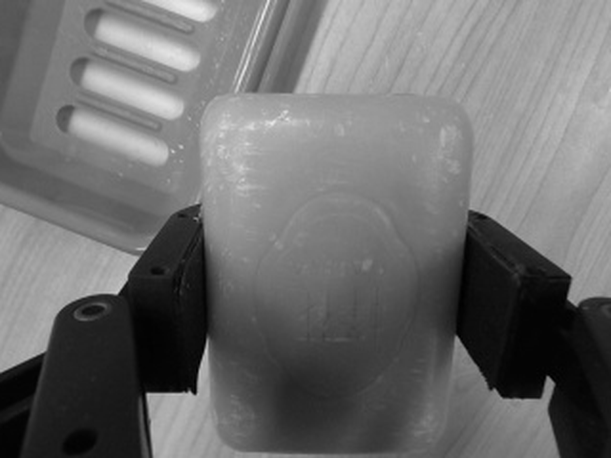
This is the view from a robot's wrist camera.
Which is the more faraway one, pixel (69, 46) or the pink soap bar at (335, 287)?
pixel (69, 46)
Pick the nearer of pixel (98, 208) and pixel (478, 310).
pixel (478, 310)
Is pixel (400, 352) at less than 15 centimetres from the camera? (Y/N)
Y
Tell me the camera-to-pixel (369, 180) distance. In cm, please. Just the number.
6.6
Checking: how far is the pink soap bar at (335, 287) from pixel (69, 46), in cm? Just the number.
13.0
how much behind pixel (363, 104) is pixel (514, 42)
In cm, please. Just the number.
8.3
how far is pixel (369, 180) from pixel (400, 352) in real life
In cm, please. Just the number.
3.1
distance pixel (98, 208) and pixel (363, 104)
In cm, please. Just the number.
9.6
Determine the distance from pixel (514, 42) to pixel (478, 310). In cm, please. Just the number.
11.8
